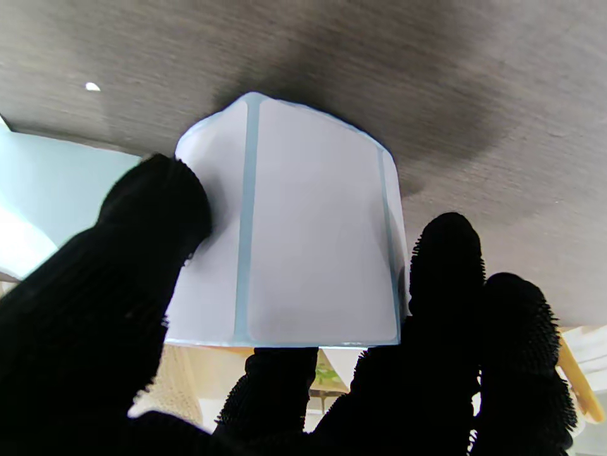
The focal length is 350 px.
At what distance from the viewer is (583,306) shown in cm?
29.4

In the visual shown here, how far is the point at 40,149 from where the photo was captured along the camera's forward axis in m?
0.126

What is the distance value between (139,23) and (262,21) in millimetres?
27

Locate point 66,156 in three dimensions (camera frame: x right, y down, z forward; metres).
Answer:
(-0.082, -0.024, 0.128)

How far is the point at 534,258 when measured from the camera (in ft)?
0.613

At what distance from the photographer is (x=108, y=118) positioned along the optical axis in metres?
0.110

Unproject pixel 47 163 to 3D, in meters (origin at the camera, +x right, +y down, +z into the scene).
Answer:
(-0.087, -0.022, 0.126)

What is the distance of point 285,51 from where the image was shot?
7.9 centimetres

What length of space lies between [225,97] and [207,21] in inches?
0.91

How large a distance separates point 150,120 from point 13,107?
4.1 cm

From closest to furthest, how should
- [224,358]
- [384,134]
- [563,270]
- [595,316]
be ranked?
[384,134], [563,270], [595,316], [224,358]

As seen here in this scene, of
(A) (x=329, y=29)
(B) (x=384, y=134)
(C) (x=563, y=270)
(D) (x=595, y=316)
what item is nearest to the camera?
(A) (x=329, y=29)

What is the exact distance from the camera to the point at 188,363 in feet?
1.423

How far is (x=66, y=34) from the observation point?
0.082 metres

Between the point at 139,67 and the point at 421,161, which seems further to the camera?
the point at 421,161

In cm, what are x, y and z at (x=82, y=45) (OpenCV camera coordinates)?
(-5.0, -4.2, 8.5)

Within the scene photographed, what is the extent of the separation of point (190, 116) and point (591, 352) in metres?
0.573

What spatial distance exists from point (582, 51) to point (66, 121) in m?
0.139

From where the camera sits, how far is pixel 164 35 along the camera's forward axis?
0.080 meters

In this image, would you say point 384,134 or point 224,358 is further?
point 224,358

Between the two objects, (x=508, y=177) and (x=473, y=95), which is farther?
(x=508, y=177)

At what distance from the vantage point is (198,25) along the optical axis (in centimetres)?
7.6

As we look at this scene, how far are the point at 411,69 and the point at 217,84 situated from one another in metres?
0.048
